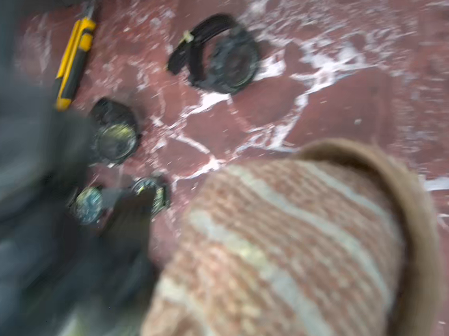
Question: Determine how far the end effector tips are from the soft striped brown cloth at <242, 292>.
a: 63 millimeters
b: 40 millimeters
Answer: b

